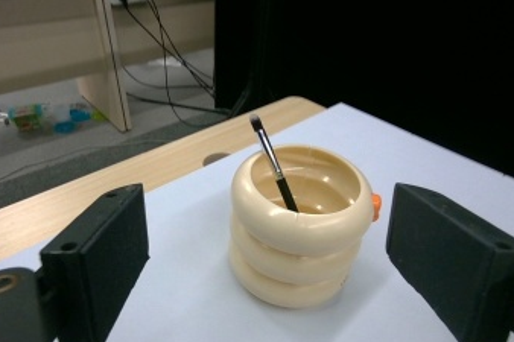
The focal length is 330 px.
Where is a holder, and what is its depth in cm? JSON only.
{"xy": [300, 225], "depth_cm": 20.0}
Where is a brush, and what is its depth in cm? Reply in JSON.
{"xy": [276, 166], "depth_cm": 25.0}
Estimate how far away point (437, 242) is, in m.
0.080
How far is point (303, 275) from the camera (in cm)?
22.5
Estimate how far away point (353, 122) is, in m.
0.503
